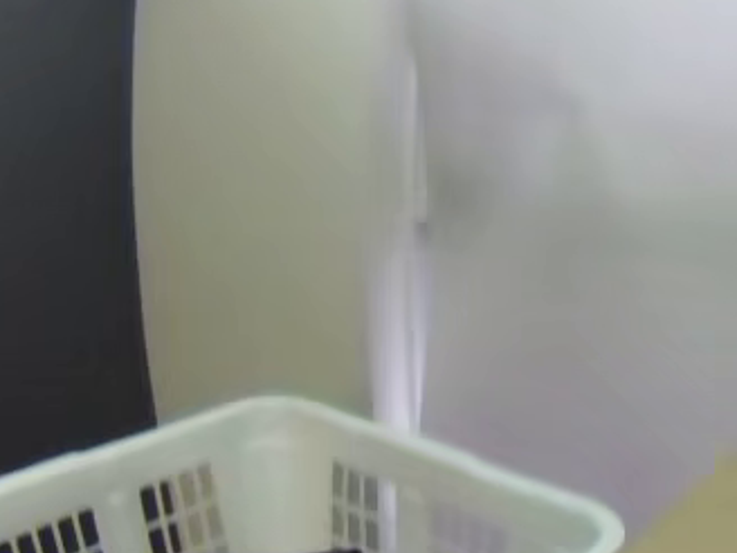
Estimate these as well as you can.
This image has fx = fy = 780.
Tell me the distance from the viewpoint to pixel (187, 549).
687 millimetres.
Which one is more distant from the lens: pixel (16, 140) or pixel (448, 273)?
Pixel (16, 140).
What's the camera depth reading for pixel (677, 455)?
669 millimetres.
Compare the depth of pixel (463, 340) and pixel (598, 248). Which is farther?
Pixel (463, 340).
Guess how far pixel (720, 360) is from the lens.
629 millimetres.
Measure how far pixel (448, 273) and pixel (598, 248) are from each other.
180 millimetres.
